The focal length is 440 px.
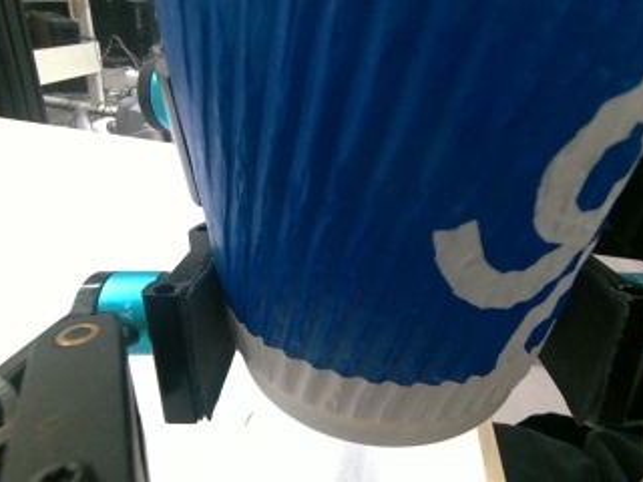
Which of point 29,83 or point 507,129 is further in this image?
point 29,83

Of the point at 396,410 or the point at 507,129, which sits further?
the point at 396,410

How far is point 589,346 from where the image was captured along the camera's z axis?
7.9cm

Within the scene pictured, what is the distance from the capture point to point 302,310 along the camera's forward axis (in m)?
0.067

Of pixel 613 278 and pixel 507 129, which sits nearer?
pixel 507 129

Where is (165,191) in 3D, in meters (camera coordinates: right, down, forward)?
(-0.142, -0.045, 0.405)

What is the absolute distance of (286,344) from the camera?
7.3 cm

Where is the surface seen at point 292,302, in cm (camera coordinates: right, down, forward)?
(-0.4, 0.9, 6.7)

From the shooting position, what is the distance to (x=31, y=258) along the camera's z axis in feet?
0.982

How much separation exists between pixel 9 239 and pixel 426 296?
34.6 centimetres

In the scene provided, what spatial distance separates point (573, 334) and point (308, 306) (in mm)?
55

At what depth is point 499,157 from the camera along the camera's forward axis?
0.157ft

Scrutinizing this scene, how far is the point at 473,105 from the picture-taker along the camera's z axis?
0.146 feet

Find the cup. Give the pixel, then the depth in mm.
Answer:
[394, 201], 52 mm

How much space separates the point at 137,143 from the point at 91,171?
8.9cm

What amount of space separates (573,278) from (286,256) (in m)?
0.045

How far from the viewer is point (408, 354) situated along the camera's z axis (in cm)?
6.6

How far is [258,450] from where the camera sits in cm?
19.6
